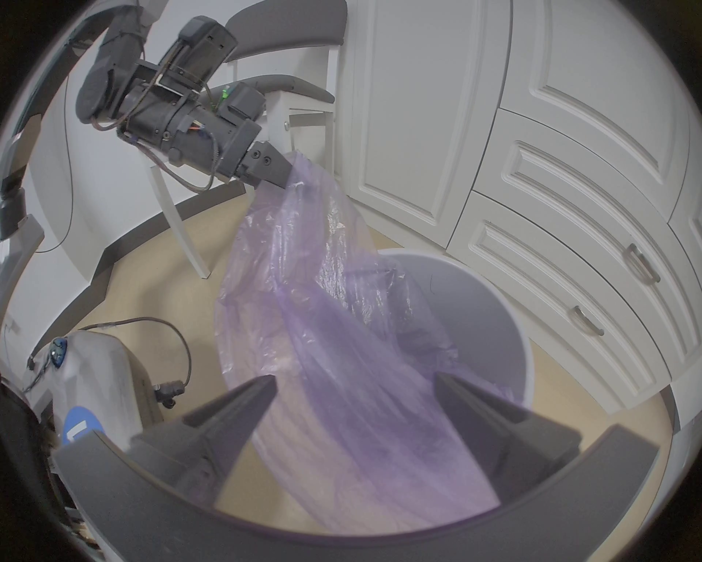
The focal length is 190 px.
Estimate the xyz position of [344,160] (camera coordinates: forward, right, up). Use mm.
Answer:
(595, -20, 422)

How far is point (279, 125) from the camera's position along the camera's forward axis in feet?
0.695

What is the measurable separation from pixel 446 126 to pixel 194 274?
2.653 ft

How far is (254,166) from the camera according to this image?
123 mm

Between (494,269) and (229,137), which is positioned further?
(494,269)

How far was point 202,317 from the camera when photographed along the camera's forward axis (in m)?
0.412

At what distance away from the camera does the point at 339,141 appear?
56.2cm

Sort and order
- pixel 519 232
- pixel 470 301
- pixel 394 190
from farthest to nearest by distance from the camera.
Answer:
pixel 394 190, pixel 519 232, pixel 470 301

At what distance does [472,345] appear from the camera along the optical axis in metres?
0.222

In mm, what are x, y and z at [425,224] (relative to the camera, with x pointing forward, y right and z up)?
(502, 209, 159)

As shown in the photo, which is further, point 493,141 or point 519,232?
point 519,232

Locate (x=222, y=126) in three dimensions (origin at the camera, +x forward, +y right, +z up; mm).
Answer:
(116, -113, 136)

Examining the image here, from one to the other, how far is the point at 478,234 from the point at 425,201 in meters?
0.161

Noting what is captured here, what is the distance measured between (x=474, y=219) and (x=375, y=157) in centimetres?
33.3

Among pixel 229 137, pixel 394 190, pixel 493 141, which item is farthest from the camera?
pixel 394 190

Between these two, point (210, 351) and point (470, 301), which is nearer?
point (470, 301)

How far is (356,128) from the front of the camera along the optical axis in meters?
0.486

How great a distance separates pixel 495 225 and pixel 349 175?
492mm

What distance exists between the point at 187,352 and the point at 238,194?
2.886 feet

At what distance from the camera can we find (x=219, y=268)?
53.0 cm

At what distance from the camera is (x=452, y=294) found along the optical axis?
0.237 m

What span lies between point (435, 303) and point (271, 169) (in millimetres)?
258

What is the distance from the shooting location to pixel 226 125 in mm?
118
